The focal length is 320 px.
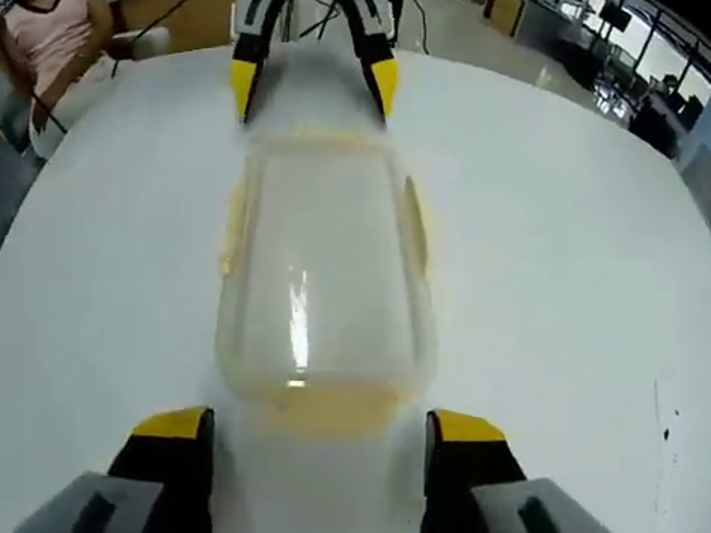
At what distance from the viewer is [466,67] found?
1.240 ft

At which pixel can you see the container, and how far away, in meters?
(321,274), 0.175 meters

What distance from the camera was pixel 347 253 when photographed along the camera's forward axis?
0.18 m

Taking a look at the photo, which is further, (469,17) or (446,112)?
(469,17)

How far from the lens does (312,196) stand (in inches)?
7.96

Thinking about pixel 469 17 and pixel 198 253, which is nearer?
pixel 198 253

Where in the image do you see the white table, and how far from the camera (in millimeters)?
(88, 325), 134 millimeters

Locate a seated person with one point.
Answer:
(59, 17)

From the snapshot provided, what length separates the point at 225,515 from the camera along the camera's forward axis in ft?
0.35

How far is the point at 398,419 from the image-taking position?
144 millimetres

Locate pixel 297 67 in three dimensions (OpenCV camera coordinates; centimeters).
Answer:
(-5.9, -22.4, 30.1)

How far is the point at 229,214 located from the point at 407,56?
341mm

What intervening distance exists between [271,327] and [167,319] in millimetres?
58

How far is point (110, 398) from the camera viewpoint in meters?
0.12

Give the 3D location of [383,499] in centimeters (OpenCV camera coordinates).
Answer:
(1.7, 11.2, 12.3)

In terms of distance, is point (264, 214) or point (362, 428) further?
point (264, 214)

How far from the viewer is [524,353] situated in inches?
6.78

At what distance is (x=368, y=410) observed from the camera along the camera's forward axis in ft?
0.47

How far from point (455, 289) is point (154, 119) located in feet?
0.96

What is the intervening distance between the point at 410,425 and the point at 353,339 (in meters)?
0.05
